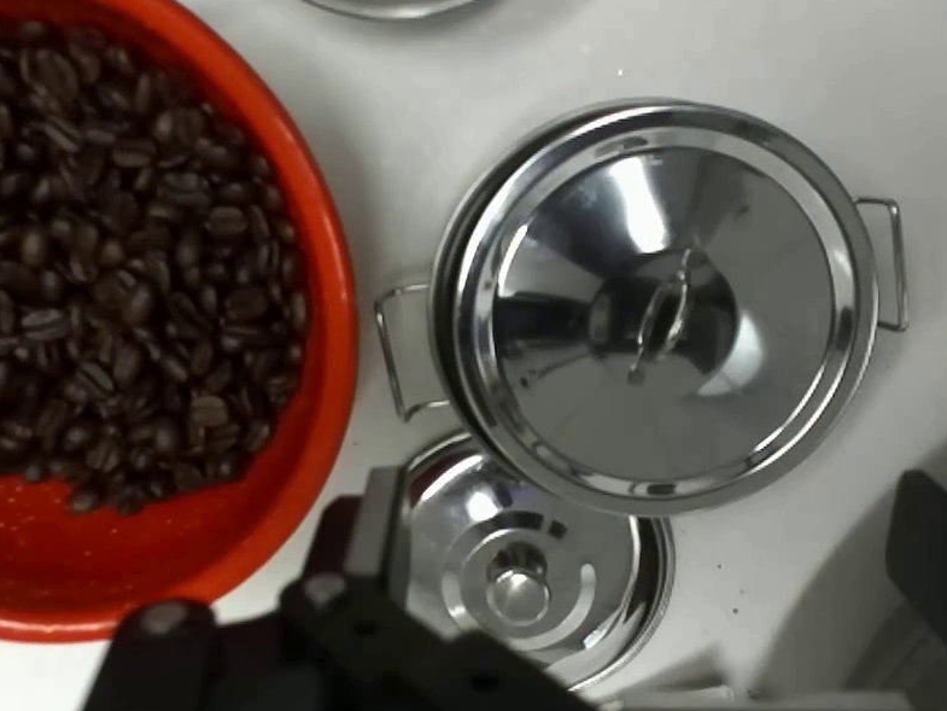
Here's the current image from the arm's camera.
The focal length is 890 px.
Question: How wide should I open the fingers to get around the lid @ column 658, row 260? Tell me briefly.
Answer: Width-wise, the lid @ column 658, row 260 comes in at 102 mm.

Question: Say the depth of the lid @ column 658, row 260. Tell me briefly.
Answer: The distance from the camera to the lid @ column 658, row 260 is 202 mm.

